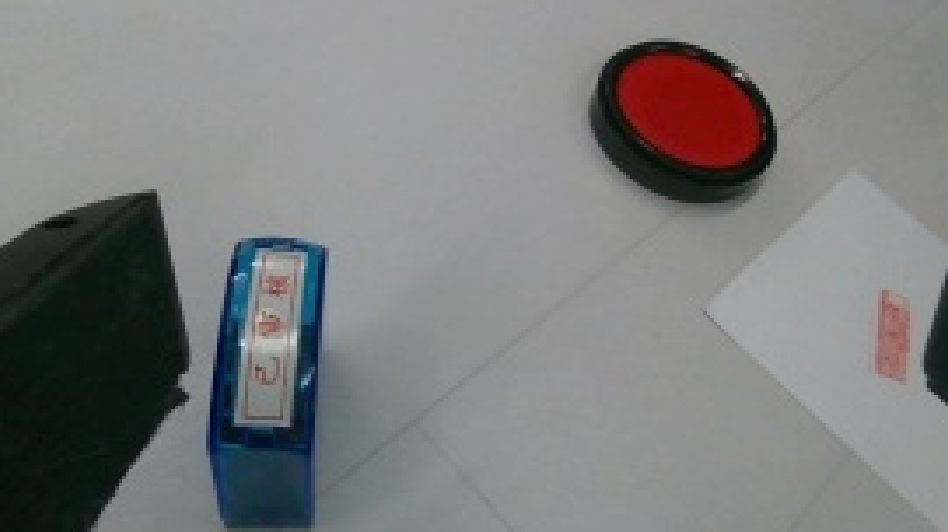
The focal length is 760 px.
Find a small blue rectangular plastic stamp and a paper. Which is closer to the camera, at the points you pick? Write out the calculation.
Small blue rectangular plastic stamp: pixel (264, 393), depth: about 14.0 cm
Paper: pixel (827, 306), depth: about 25.7 cm
Comparison: 14.0 < 25.7
Closer to the camera: small blue rectangular plastic stamp
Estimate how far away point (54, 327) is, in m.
0.067
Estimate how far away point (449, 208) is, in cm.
24.3
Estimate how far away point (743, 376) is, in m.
0.235
